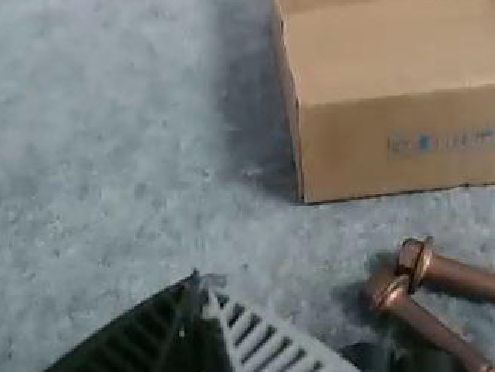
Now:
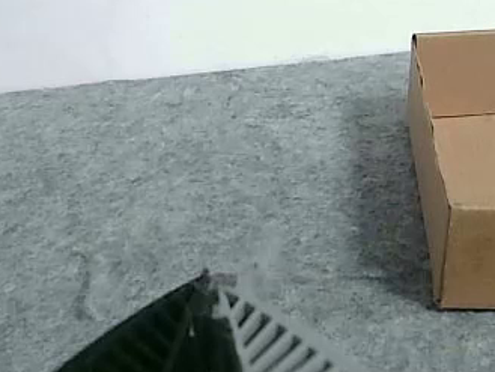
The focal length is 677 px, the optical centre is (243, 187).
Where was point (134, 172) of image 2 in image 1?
[4, 93]
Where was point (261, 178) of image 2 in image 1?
[137, 86]
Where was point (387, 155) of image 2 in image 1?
[262, 50]
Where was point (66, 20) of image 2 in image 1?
out of view
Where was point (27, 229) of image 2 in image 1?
out of view
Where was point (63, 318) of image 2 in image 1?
out of view
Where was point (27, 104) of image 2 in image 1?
out of view
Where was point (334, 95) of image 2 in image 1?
out of view
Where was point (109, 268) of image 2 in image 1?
out of view
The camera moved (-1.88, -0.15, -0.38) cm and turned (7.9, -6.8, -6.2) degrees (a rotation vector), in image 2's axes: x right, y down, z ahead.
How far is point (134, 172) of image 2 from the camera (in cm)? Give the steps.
In image 1: (4, 93)
Lens distortion: small
Corrected for the turn = (4, 93) rotated by (-7.9, 6.8, 6.2) degrees = (99, 169)
Parallax in x = 99 − 134 = -35 px
Pixels from centre = 99 − 243 = -144 px
Depth = (focal length × move right − pixels from centre × move ahead) ÷ parallax = (677 × (-1.88) − (-144) × (-0.38)) ÷ (-35) = (-1272.76 − 54.72) ÷ (-35) = -1327.48 ÷ (-35) = 37.9 cm
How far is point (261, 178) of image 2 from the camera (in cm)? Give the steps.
In image 1: (137, 86)
Lens distortion: small
Corrected for the turn = (137, 86) rotated by (-7.9, 6.8, 6.2) degrees = (225, 174)
Parallax in x = 225 − 261 = -36 px
Pixels from centre = 225 − 243 = -18 px
Depth = (focal length × move right − pixels from centre × move ahead) ÷ parallax = (677 × (-1.88) − (-18) × (-0.38)) ÷ (-36) = (-1272.76 − 6.84) ÷ (-36) = -1279.6 ÷ (-36) = 35.5 cm
